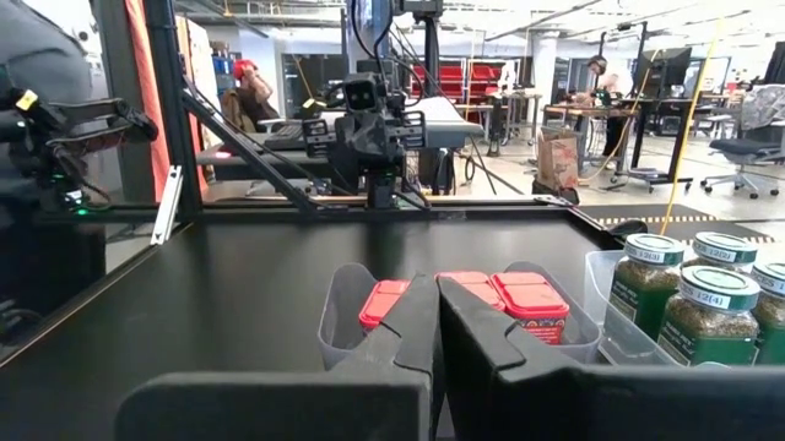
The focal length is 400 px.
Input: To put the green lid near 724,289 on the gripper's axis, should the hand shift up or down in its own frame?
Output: down
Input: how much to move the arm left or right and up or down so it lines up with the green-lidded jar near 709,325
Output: right 0.227 metres, down 0.122 metres
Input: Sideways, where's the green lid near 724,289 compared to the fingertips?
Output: right 0.237 metres
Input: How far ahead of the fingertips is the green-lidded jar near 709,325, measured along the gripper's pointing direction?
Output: around 0.159 metres
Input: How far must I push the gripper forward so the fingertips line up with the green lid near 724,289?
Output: around 0.168 metres
